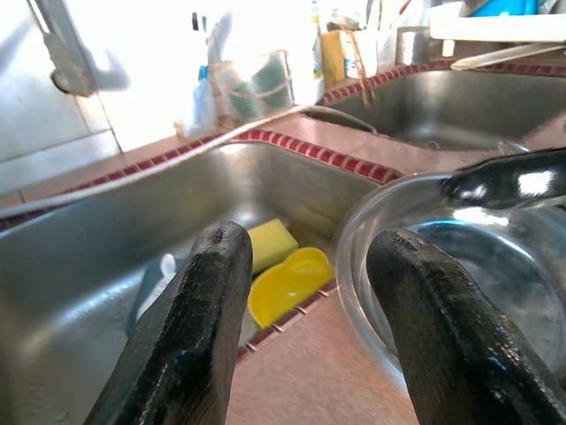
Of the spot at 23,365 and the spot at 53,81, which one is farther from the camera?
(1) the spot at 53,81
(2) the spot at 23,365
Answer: (1)
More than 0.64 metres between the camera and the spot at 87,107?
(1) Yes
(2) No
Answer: (2)
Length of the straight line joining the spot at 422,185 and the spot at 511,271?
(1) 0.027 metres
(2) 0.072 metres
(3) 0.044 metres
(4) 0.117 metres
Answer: (2)
